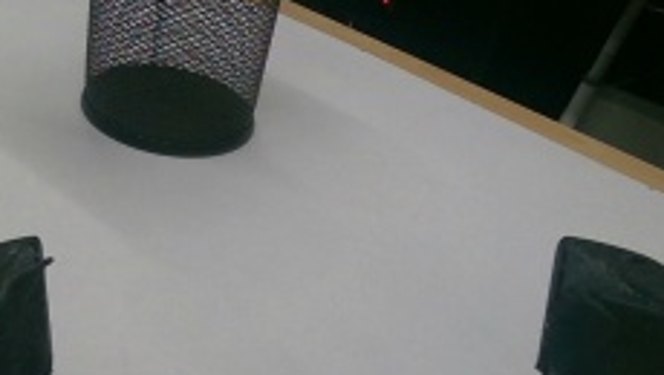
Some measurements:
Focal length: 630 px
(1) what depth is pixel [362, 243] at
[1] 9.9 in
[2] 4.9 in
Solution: [1] 9.9 in
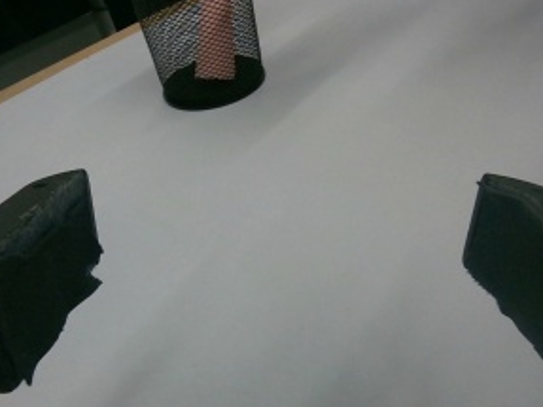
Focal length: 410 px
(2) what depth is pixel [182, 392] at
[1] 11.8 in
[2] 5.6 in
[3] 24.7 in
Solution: [2] 5.6 in
